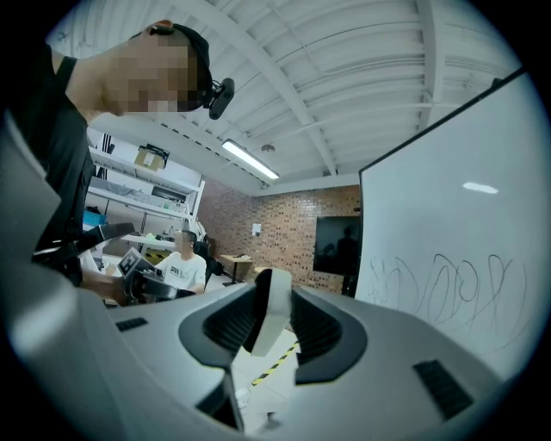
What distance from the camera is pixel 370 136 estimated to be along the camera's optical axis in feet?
4.895

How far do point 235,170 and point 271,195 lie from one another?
1102 mm

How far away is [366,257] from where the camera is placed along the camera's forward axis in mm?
491

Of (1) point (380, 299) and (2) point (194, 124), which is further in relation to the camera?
(2) point (194, 124)

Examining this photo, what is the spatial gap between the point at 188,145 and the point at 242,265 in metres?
3.176

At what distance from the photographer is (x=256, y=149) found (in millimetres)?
2163

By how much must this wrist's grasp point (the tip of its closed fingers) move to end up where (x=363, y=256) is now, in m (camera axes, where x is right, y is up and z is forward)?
(0.405, -0.112, 0.400)

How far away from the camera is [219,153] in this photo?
2351mm

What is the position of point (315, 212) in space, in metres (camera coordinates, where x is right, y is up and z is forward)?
(0.798, 0.141, 2.499)

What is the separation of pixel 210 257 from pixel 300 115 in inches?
77.71

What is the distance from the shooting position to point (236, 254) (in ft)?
12.126

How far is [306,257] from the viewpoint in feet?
7.927

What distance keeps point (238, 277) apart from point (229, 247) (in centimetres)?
101.9

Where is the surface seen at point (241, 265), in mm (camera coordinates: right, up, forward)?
(-940, -1295, 3460)

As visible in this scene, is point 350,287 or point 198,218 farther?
point 198,218

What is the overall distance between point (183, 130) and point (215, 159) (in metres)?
0.955

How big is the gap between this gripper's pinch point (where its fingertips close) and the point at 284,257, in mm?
2728

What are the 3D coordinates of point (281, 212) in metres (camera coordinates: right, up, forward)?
(0.140, 0.167, 3.028)

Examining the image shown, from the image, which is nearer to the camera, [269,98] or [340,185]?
[269,98]

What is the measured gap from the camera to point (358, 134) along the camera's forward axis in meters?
1.536

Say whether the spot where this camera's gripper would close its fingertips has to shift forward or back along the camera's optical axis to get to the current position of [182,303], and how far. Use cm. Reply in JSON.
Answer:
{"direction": "back", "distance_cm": 4.9}

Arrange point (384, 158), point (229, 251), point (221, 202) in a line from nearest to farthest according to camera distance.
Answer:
point (384, 158)
point (229, 251)
point (221, 202)

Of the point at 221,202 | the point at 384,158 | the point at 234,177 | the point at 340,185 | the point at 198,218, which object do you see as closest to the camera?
the point at 384,158

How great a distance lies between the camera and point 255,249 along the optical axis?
328.2cm

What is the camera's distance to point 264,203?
3.405m

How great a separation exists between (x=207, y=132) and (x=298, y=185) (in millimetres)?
2107

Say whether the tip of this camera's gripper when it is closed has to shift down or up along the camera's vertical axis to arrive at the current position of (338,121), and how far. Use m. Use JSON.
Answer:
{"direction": "up", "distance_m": 1.383}
